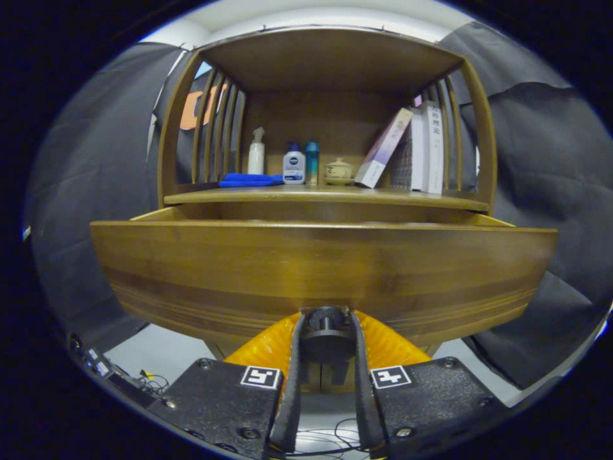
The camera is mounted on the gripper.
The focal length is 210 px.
Camera-to-teal bottle at <312, 162> range, in inches? Leave out the unit. -> 21.9
How far is the small lidded pot at <338, 170> from me, looking through this camera, in inches? Leave out the unit. -> 20.0
Does the white spray bottle at <257, 152> sit beyond the 30 inches mark from the camera? True or false? -> false
By what amount is the blue cloth at <248, 181> deeper than point <164, 294>, in inches? Leave out the unit. -> 12.3
Looking at this photo, what's the depth of the wooden drawer at <325, 268>, in inches? Leave out the unit. -> 5.3
Distance from camera: which is greater, point <262, 273> or point <344, 151>? -> point <344, 151>
